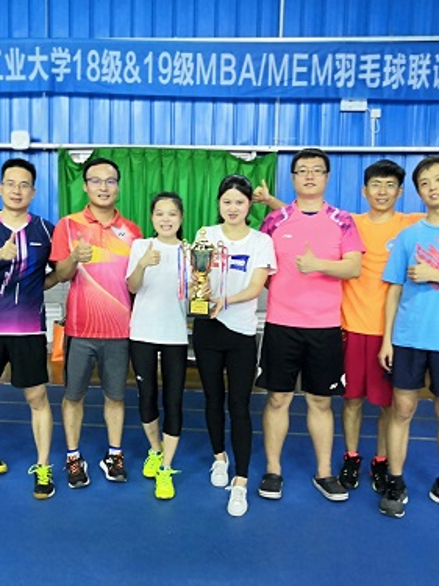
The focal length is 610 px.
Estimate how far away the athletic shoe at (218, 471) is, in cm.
339.1
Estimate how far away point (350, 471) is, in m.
3.337
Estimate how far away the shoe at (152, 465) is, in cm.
350.0
